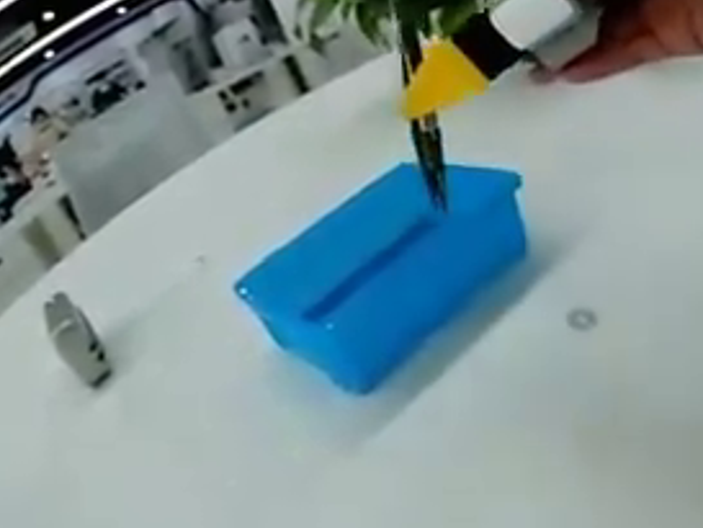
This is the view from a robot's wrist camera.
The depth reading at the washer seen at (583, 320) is 0.275 metres.
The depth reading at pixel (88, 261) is 0.874 metres.
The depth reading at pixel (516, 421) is 0.240 metres.
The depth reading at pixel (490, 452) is 0.231 metres.
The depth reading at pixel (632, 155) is 0.405 metres.
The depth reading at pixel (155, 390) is 0.410 metres.
